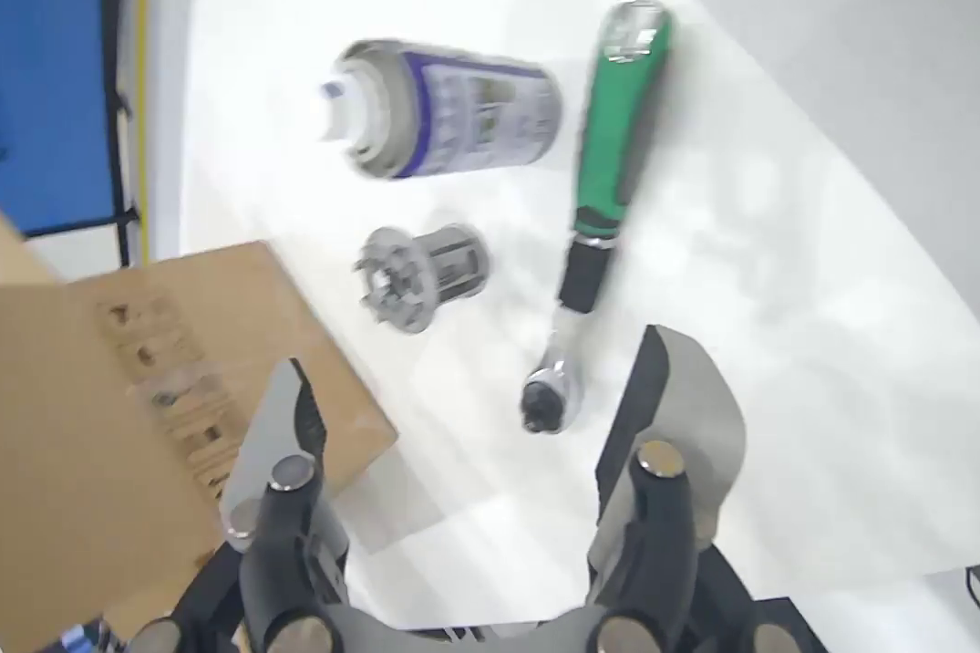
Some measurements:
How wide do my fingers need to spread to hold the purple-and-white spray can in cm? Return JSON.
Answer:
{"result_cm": 4.4}
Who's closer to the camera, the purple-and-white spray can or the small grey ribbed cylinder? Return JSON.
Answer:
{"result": "purple-and-white spray can"}
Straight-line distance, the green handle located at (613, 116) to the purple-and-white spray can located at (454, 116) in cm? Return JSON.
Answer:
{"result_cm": 6.4}
